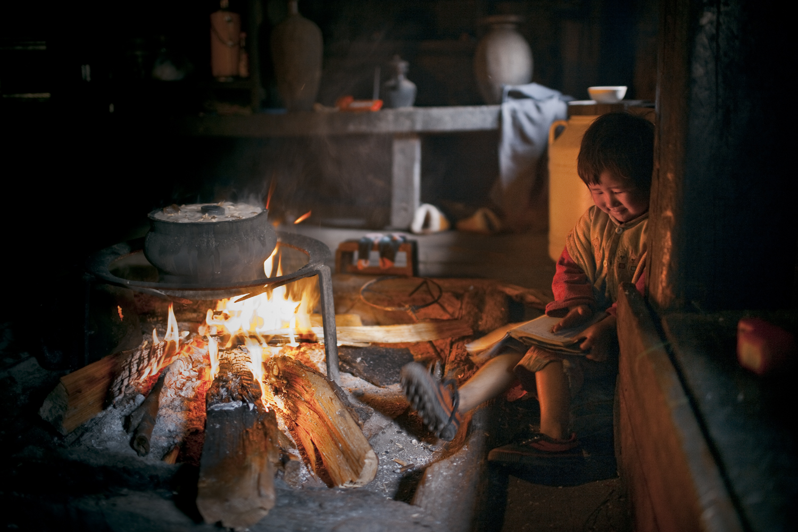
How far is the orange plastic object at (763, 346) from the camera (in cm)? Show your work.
Edge pixels: (736, 346), (797, 346)
Real size ~ 16.6 cm
Apparent size = 797 - 736 = 61 px
Focal length ~ 610 px
Depth = focal length * real size / apparent size = 610 * 16.6 / 61 = 166.0 cm
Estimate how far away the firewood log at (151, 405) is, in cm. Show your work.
Edge pixels: (164, 367), (141, 456)
Real size ~ 36.3 cm
Apparent size = sqrt((164 - 141)**2 + (456 - 367)**2) = 92 px
Depth = focal length * real size / apparent size = 610 * 36.3 / 92 = 240.7 cm
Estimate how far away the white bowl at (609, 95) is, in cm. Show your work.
Edge pixels: (587, 90), (626, 90)
Real size ~ 26.8 cm
Apparent size = 626 - 587 = 39 px
Depth = focal length * real size / apparent size = 610 * 26.8 / 39 = 419.2 cm
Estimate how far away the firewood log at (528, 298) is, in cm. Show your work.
Edge pixels: (498, 286), (551, 300)
Real size ~ 34.3 cm
Apparent size = sqrt((551 - 498)**2 + (300 - 286)**2) = 55 px
Depth = focal length * real size / apparent size = 610 * 34.3 / 55 = 380.4 cm
